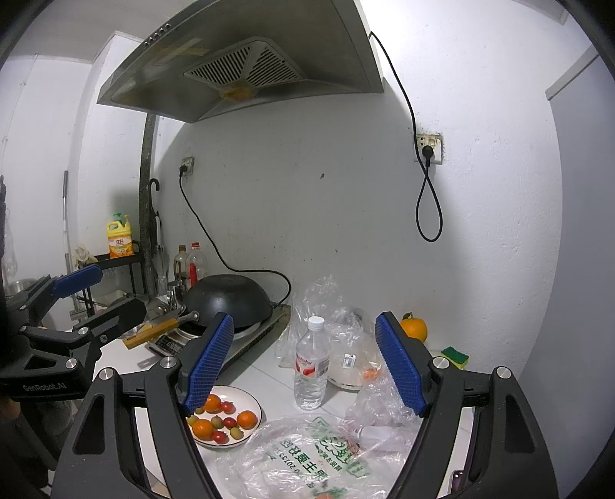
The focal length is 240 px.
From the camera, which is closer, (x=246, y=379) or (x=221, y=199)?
(x=246, y=379)

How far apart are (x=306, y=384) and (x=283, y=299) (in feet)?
1.434

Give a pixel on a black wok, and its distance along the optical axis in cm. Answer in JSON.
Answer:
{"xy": [230, 299], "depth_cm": 66.0}

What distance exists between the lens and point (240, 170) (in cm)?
86.3

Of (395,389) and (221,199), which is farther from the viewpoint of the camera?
(221,199)

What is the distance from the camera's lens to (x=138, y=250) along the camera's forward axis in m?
1.043

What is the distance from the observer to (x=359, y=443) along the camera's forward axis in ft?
1.034

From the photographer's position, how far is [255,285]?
0.758 m

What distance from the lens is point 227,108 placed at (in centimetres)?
83.2

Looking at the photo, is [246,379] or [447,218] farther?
[447,218]

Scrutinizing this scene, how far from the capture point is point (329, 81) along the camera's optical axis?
640 mm

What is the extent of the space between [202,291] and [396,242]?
1.989ft

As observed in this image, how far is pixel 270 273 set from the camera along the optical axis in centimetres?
86.7

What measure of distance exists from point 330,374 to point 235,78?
887mm

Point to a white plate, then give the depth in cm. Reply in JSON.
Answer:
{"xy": [255, 404], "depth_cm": 42.1}

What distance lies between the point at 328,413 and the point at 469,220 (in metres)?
0.642

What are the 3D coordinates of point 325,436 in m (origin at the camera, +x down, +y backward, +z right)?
(0.370, -0.362, 0.043)

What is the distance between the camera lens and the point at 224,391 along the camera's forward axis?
1.489 feet

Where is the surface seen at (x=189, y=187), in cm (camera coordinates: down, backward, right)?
(-29.6, -99.3, -53.9)

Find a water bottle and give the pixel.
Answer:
[311, 364]

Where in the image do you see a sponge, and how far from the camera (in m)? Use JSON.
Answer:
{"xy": [455, 356], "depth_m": 0.577}

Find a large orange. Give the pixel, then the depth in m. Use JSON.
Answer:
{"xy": [414, 329], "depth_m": 0.576}
